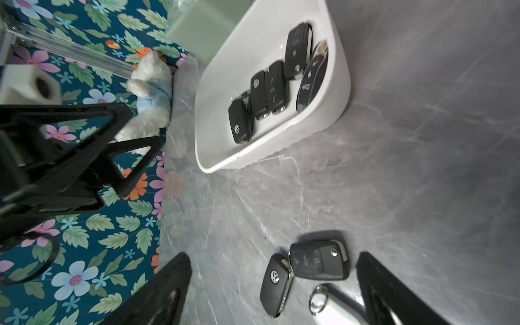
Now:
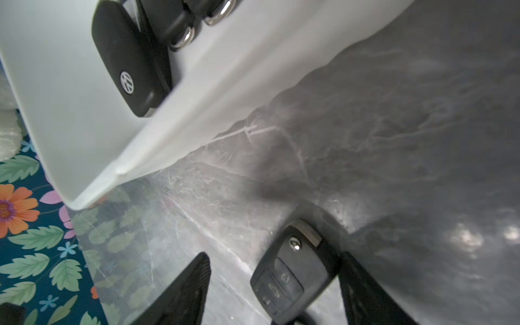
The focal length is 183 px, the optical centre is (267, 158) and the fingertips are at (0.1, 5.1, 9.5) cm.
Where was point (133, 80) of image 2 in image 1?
[239, 128]
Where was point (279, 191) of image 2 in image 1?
[287, 186]
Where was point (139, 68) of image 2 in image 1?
[243, 124]
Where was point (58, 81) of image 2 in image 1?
[208, 123]
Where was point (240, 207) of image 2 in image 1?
[268, 194]
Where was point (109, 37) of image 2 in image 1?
[235, 111]
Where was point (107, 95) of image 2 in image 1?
[223, 131]
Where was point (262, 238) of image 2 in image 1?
[276, 211]
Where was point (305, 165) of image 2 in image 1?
[299, 175]
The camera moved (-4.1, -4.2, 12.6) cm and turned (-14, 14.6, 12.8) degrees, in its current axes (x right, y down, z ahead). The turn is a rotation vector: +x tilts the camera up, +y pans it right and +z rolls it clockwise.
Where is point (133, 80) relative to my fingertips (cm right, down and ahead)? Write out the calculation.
In image 1: (239, 128)
Lens distortion: small
Corrected for the turn = (239, 128) rotated by (14, -14.6, -12.8) degrees = (172, 89)
Parallax in x = 172 - 133 = 39 px
Pixels from centre = 172 - 267 = -95 px
Depth = (focal length * move right - pixels from centre * move ahead) / parallax = (183 * (-4.1) - (-95) * 12.6) / 39 = (-750.3 - (-1197)) / 39 = 446.7 / 39 = 11.5 cm
Right of the camera ≈ -8.5 cm
Down from the camera ≈ -4.6 cm
Offset = (right, down, depth) - fingertips = (-8.5, -4.6, 11.5) - (0.1, 5.1, 9.5) = (-8.6, -9.7, 2.0) cm
Between the fingers? no
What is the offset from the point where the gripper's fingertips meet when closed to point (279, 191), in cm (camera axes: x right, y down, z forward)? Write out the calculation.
In image 1: (287, 186)
Lens distortion: small
Corrected for the turn = (287, 186) rotated by (14, -14.6, -12.8) degrees = (241, 141)
Parallax in y = 141 - 191 = -50 px
Pixels from centre = 141 - 158 = -17 px
Depth = (focal length * move down - pixels from centre * move ahead) / parallax = (183 * (-4.2) - (-17) * 12.6) / (-50) = (-768.6 - (-214.2)) / (-50) = -554.4 / (-50) = 11.1 cm
Right of the camera ≈ 0.7 cm
Down from the camera ≈ 1.8 cm
Offset = (right, down, depth) - fingertips = (0.7, 1.8, 11.1) - (0.1, 5.1, 9.5) = (0.6, -3.3, 1.6) cm
Between the fingers? no
